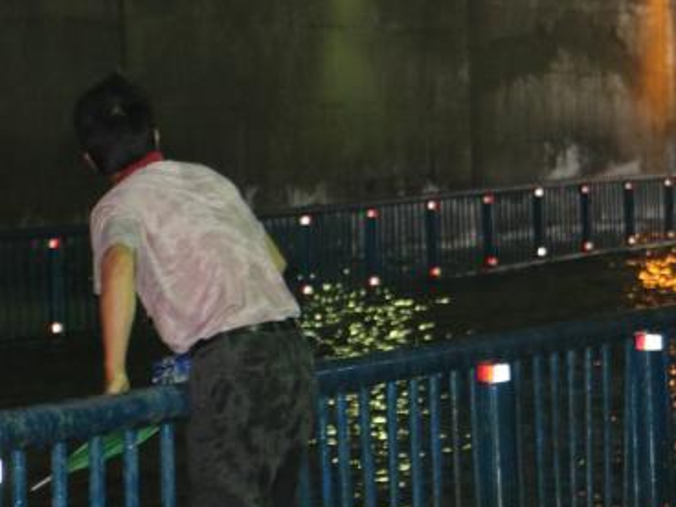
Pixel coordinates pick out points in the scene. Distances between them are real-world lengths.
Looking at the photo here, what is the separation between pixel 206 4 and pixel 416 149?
5.53m

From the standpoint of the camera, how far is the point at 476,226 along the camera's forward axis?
94.6ft

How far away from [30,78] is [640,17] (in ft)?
53.7

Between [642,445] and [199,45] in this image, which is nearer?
[642,445]

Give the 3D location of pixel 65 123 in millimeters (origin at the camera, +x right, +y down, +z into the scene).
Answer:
(-2846, -1349, 26766)

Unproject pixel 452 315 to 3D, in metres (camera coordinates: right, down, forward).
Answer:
(1.05, 0.56, 23.01)

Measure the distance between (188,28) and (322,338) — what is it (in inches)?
359

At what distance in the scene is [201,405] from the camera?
6748 mm

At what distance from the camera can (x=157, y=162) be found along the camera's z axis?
6927 millimetres

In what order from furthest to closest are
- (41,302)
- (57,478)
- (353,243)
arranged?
(353,243)
(41,302)
(57,478)

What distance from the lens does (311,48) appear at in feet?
104

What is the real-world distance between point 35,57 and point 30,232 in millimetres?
5397

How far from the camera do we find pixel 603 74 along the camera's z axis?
39288 mm

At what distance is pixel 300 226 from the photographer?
995 inches

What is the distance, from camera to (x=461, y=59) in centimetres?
3525

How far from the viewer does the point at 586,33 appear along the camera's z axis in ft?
127

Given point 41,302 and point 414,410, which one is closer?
point 414,410

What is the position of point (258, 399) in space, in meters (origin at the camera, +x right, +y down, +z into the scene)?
(-0.21, 0.39, 6.79)

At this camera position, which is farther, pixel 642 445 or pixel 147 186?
pixel 642 445

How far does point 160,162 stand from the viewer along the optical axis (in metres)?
6.93

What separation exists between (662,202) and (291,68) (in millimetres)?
5380

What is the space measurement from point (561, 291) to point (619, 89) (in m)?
14.4

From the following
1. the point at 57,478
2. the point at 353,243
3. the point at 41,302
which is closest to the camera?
the point at 57,478
